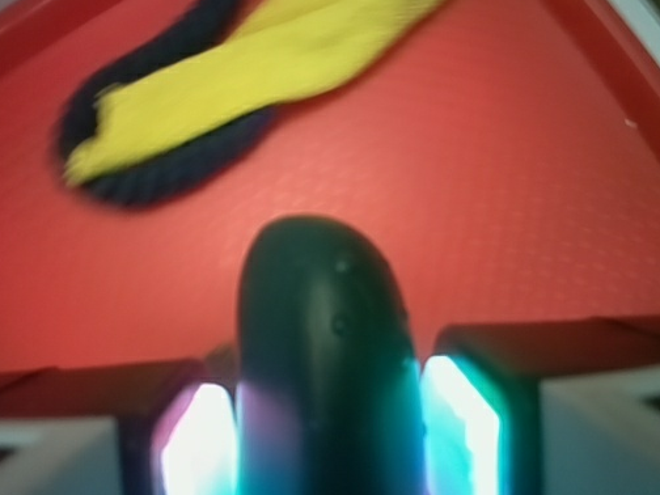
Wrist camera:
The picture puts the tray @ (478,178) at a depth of 7.6 in.
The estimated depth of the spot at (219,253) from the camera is 7.5 in.
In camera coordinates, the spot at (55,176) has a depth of 7.6 in.
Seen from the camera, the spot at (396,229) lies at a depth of 7.6 in.
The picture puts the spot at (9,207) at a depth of 7.5 in.
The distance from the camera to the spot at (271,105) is 7.2 in.
